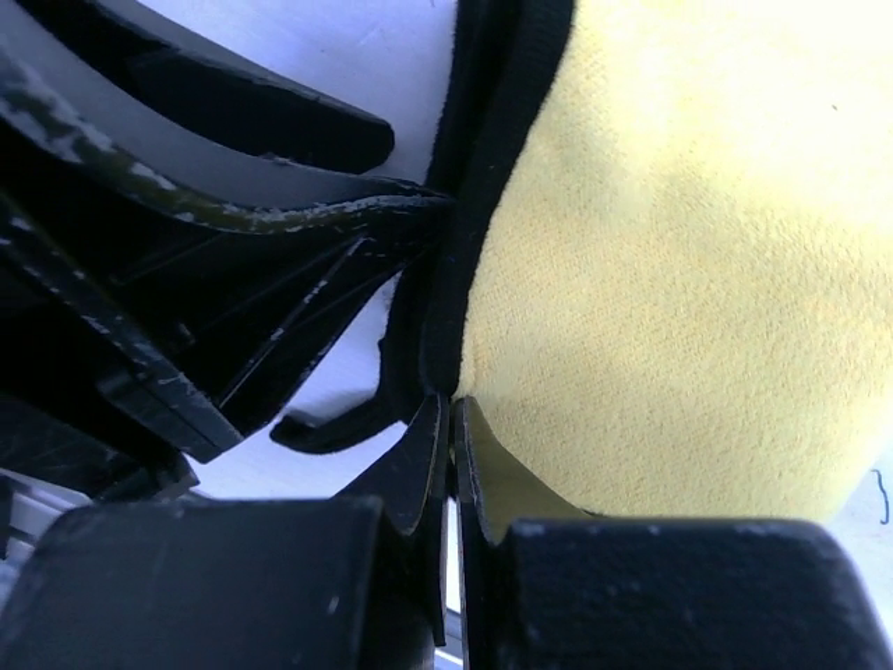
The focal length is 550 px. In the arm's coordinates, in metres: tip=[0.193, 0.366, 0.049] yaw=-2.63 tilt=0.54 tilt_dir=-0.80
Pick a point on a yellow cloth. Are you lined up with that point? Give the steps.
Yellow cloth: at (677, 352)
Going straight down, the gripper lands at: (460, 388)
Offset right in the picture ≈ 0.060 m
Offset up in the picture ≈ 0.015 m
Picture right, in the arm's axes = (cos(yaw), sin(yaw)) = (cos(-2.63), sin(-2.63)) = (-0.872, -0.490)
Picture up, in the arm's axes = (-sin(yaw), cos(yaw)) = (0.490, -0.872)
Move = offset right × picture right + offset up × picture up = 0.060 × (-0.872, -0.490) + 0.015 × (0.490, -0.872) = (-0.045, -0.042) m
New position = tip + move = (0.193, 0.366) + (-0.045, -0.042) = (0.148, 0.324) m
Distance to move = √((-0.045)² + (-0.042)²) = 0.062 m
Lined up (within 0.02 m)? 0.062 ≥ 0.02, so no
